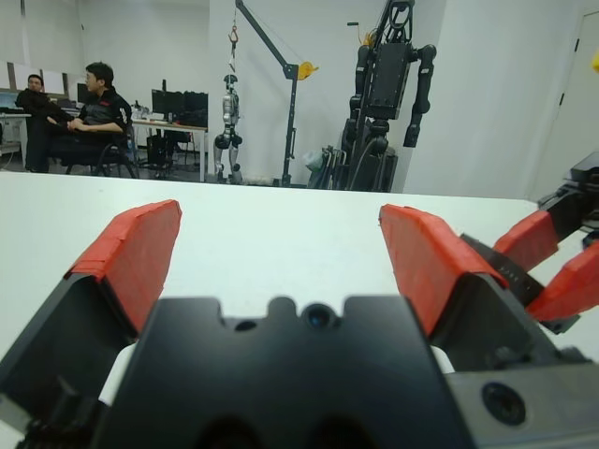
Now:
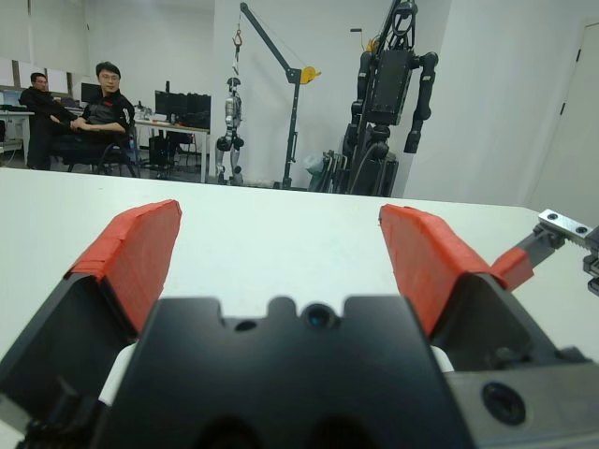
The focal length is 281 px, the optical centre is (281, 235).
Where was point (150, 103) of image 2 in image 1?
[147, 102]
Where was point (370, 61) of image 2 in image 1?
[367, 55]
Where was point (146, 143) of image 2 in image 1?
[144, 143]
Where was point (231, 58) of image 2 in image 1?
[227, 55]
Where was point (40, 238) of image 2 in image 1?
[41, 241]
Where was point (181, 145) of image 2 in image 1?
[179, 144]
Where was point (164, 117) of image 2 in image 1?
[161, 116]
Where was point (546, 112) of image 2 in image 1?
[545, 103]
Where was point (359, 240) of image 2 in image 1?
[360, 237]
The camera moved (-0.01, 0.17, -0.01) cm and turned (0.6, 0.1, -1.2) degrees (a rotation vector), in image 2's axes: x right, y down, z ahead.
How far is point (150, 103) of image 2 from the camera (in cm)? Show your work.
Match in image 1: (147, 102)
Lens distortion: small
With the camera's turn undone = (147, 102) rotated by (-0.6, -0.1, 1.2) degrees = (150, 103)
Parallax in x = 150 - 150 = 0 px, too small to triangulate
Depth ≈ 387.7 cm
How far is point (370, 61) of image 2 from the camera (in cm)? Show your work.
Match in image 1: (367, 55)
Lens distortion: small
With the camera's turn undone = (367, 55) rotated by (-0.6, -0.1, 1.2) degrees = (370, 61)
Parallax in x = 370 - 370 = 0 px, too small to triangulate
Depth ≈ 170.9 cm
